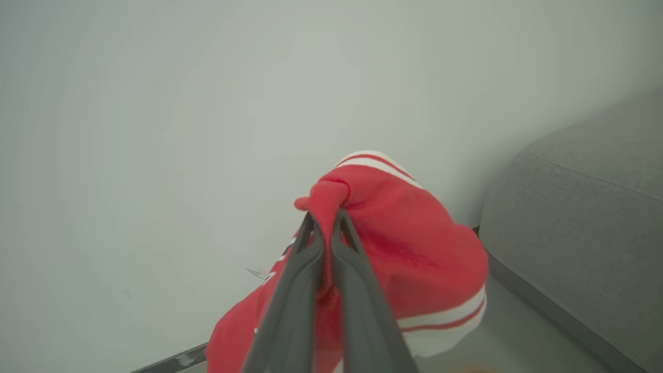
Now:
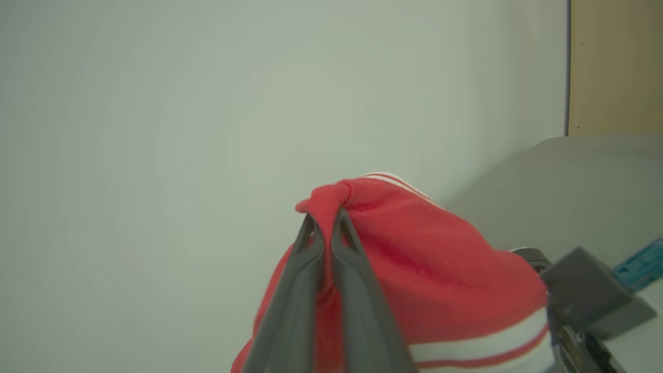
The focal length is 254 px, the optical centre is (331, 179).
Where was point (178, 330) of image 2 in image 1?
[214, 189]
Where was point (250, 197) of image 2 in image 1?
[327, 19]
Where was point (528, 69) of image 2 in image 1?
out of view
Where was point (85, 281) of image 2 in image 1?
[90, 90]
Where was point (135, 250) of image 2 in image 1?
[158, 60]
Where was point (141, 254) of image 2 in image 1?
[167, 68]
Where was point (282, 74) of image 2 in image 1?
out of view
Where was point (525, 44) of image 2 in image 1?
out of view
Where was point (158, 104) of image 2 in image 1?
out of view
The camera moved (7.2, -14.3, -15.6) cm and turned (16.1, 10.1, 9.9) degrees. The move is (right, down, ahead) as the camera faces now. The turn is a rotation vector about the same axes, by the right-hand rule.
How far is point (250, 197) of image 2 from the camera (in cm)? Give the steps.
Same point in image 1: (327, 19)
Lens distortion: small
With the camera's turn undone = (327, 19) rotated by (-16.1, -10.1, -9.9) degrees = (265, 109)
Disparity in y = 109 - 197 = -88 px
Pixels from centre = 109 - 179 = -70 px
Depth = (focal length × move down - pixels from centre × move ahead) / disparity = (254 × (-14.3) - (-70) × (-15.6)) / (-88) = (-3632.2 - 1092) / (-88) = -4724.2 / (-88) = 53.7 cm
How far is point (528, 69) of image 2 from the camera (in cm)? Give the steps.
Same point in image 1: out of view, so can't triangulate
Depth ≈ 108.5 cm
